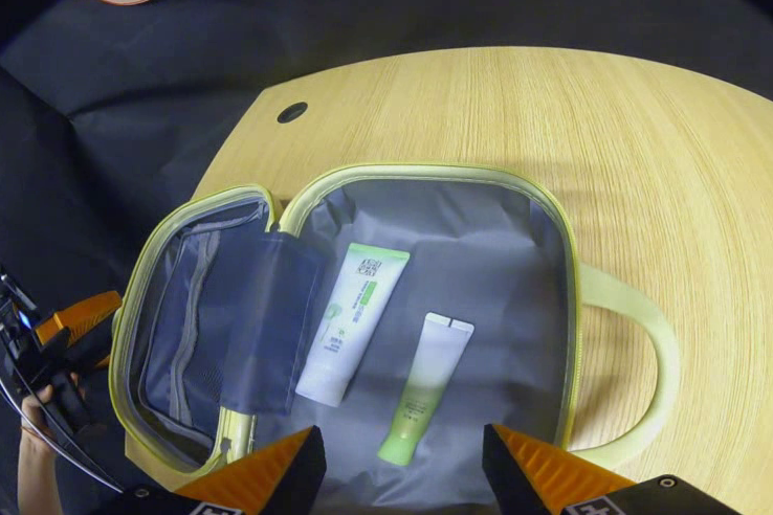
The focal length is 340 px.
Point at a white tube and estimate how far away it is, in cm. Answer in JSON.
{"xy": [350, 325], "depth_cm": 25.7}
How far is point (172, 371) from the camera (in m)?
0.279
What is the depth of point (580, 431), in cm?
19.4
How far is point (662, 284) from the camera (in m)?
0.202
